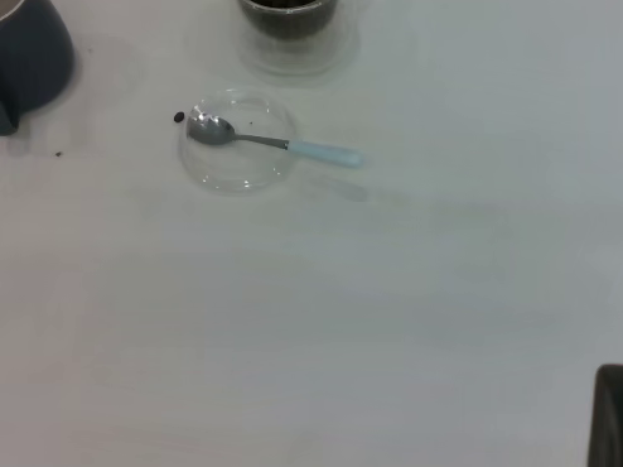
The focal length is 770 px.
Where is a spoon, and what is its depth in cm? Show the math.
Location: (208, 129)
Edge pixels: (188, 124), (358, 166)
Size in pixels = √((358 - 188)² + (166 - 124)²) = 175 px
Actual size ≈ 12.8 cm
Distance = focal length · actual size / size in pixels = 770 · 12.8 / 175 = 56.3 cm
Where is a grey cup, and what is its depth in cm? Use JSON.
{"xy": [38, 57], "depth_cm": 54.5}
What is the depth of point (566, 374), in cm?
48.5
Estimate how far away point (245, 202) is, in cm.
54.3
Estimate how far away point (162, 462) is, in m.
0.45
